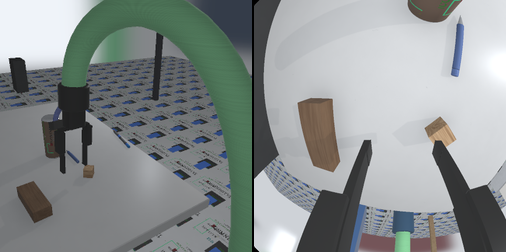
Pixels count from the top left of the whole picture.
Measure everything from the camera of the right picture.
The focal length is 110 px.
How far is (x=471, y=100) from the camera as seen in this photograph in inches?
4.51

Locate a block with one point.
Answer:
(440, 132)

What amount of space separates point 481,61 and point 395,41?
0.384ft

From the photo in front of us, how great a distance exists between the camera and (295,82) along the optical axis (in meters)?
0.148

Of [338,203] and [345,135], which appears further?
[345,135]

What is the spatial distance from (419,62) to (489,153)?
0.202m

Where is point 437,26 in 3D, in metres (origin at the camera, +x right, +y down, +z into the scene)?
(0.065, -0.121, 0.087)

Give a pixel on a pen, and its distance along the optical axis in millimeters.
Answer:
(458, 48), 86 millimeters

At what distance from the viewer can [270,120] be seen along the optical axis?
201 millimetres

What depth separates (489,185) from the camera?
104.8 cm

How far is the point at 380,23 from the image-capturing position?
0.098 meters

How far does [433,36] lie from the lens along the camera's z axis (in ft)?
0.308

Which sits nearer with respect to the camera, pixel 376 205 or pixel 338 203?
pixel 338 203

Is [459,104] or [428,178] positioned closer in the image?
[459,104]

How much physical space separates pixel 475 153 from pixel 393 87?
17.6 centimetres

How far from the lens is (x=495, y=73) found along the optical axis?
88 millimetres

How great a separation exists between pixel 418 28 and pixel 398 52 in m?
0.041

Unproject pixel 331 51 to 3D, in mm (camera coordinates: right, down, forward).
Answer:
(-68, -99, 121)

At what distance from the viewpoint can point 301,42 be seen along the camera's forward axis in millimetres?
119
